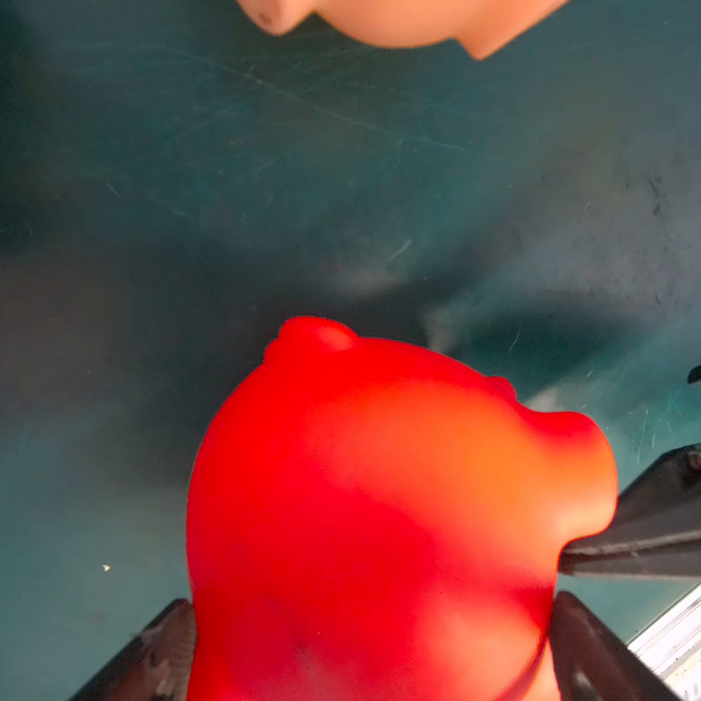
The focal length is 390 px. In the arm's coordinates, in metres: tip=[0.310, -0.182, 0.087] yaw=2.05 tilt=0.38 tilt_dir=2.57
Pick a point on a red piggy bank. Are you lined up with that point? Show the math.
Red piggy bank: at (390, 500)
Going straight down, the gripper lands at: (371, 585)
Error right in the picture ~ 0.003 m
Error up in the picture ~ 0.023 m
Picture right, in the arm's axes = (cos(yaw), sin(yaw)) = (cos(2.05), sin(2.05)) = (-0.461, 0.887)
Picture up, in the arm's axes = (-sin(yaw), cos(yaw)) = (-0.887, -0.461)
Move = error right * picture right + error up * picture up = 0.003 * (-0.461, 0.887) + 0.023 * (-0.887, -0.461) = (-0.022, -0.008) m
New position = tip + move = (0.310, -0.182) + (-0.022, -0.008) = (0.288, -0.190) m
Length of the move = sqrt((-0.022)**2 + (-0.008)**2) = 0.023 m
Lined up (within 0.02 m)? 0.023 >= 0.02, so no
